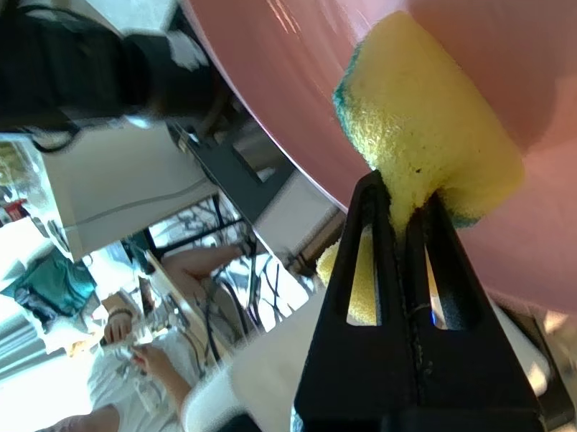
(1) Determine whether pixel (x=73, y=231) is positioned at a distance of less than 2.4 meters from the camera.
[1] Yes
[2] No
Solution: 1
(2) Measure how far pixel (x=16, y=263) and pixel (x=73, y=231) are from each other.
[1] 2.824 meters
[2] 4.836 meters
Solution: 1
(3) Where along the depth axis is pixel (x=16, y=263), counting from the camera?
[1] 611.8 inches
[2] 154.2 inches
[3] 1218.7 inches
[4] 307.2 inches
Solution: 2
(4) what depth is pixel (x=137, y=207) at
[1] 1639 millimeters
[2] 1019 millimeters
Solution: 1
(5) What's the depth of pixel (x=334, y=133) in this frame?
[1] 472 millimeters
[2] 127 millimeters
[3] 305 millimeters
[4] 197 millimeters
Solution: 4
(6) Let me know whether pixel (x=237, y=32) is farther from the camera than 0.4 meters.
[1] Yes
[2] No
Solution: 2
